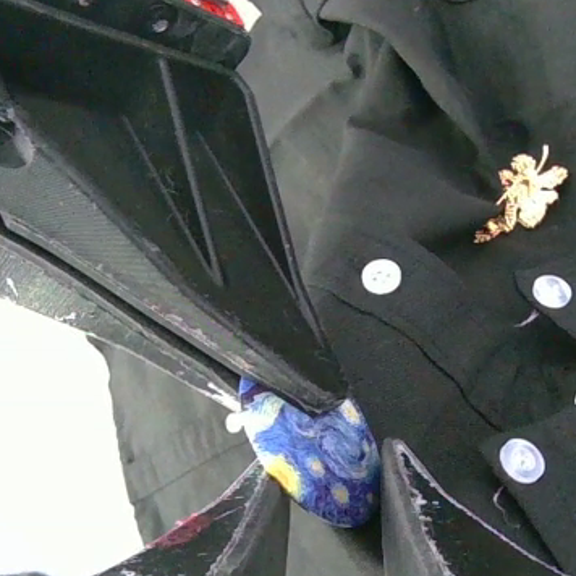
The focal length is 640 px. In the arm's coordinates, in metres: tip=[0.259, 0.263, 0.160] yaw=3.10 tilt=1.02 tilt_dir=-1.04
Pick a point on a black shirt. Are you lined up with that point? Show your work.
Black shirt: pixel (502, 81)
Where the gripper would land if lowered straight down: (573, 398)
Offset right in the picture ≈ -0.032 m
Offset up in the picture ≈ 0.131 m
Picture right, in the arm's axes = (cos(yaw), sin(yaw)) = (cos(3.10), sin(3.10)) = (-0.999, 0.042)
Picture up, in the arm's axes = (-sin(yaw), cos(yaw)) = (-0.042, -0.999)
Move = offset right × picture right + offset up × picture up = -0.032 × (-0.999, 0.042) + 0.131 × (-0.042, -0.999) = (0.026, -0.132) m
Goal = tip + move = (0.259, 0.263) + (0.026, -0.132) = (0.285, 0.131) m
Distance to move = √(0.026² + (-0.132)²) = 0.135 m
Lined up (within 0.02 m)? 0.135 ≥ 0.02, so no
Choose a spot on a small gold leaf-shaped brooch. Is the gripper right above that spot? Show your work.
Small gold leaf-shaped brooch: pixel (531, 183)
Where the gripper would land if lowered straight down: (573, 398)
Offset right in the picture ≈ -0.017 m
Offset up in the picture ≈ 0.086 m
Picture right, in the arm's axes = (cos(yaw), sin(yaw)) = (cos(3.10), sin(3.10)) = (-0.999, 0.042)
Picture up, in the arm's axes = (-sin(yaw), cos(yaw)) = (-0.042, -0.999)
Move = offset right × picture right + offset up × picture up = -0.017 × (-0.999, 0.042) + 0.086 × (-0.042, -0.999) = (0.013, -0.087) m
Goal = tip + move = (0.259, 0.263) + (0.013, -0.087) = (0.272, 0.176) m
Distance to move = √(0.013² + (-0.087)²) = 0.088 m
Lined up (within 0.02 m)? 0.088 ≥ 0.02, so no
